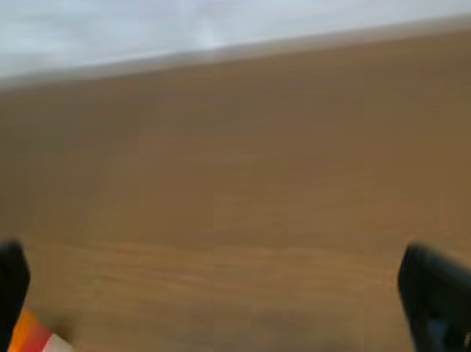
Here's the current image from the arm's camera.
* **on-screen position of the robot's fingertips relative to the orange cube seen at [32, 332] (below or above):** above
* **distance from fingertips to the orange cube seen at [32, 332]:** 27 cm
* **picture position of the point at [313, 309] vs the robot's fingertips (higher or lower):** lower
